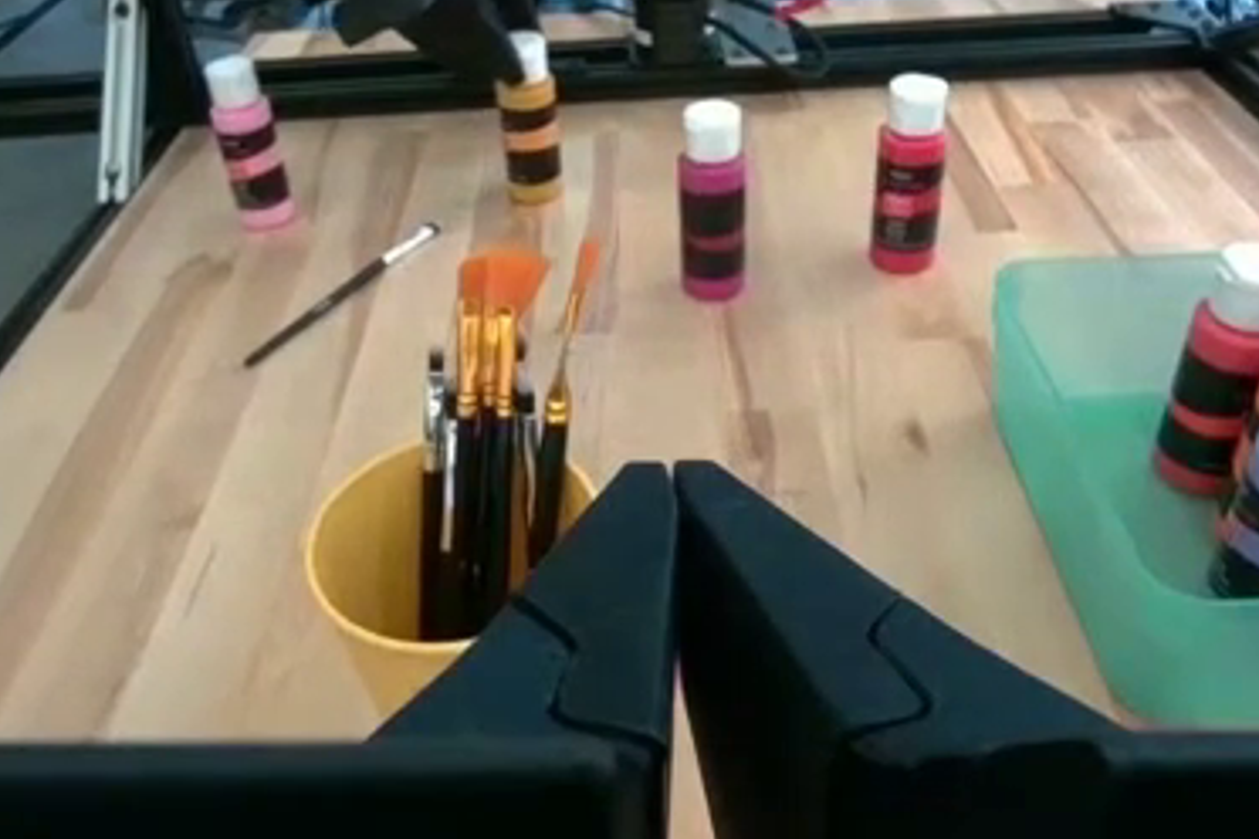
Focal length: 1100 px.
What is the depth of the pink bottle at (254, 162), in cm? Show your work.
Real size ≈ 10.1 cm
Edge pixels: (224, 60), (275, 229)
Size in pixels = sqrt((275 - 224)^2 + (229 - 60)^2) = 177 px
Distance = focal length * real size / size in pixels = 1100 * 10.1 / 177 = 62.8 cm
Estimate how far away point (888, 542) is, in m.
0.421
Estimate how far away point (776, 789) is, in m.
0.073
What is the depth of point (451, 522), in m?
0.321
